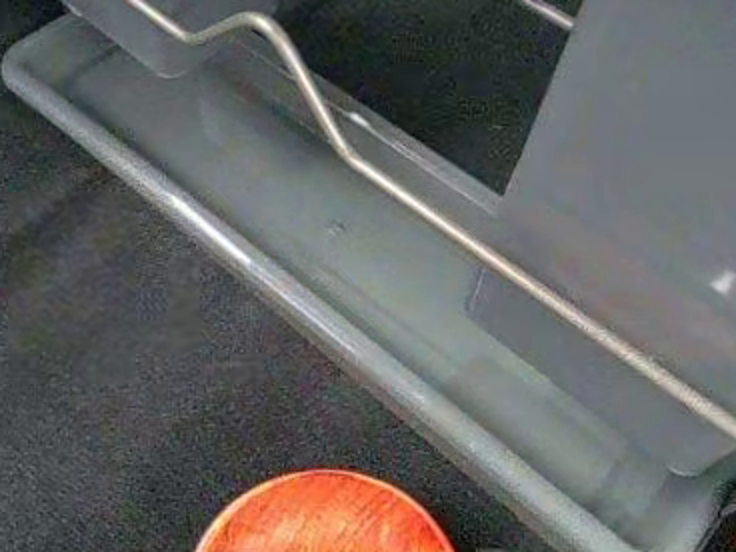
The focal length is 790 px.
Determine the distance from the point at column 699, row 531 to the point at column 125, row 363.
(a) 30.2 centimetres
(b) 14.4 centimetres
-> b
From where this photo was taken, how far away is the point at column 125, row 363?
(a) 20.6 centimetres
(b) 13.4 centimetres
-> a
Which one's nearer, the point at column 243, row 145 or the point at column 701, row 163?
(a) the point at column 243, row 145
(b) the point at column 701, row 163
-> b
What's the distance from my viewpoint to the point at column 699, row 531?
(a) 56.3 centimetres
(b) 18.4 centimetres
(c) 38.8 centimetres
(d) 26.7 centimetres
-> b
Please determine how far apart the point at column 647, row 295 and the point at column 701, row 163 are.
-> 3.1 centimetres
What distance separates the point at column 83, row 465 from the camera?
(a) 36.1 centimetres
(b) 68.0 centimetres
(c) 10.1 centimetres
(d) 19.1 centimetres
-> d
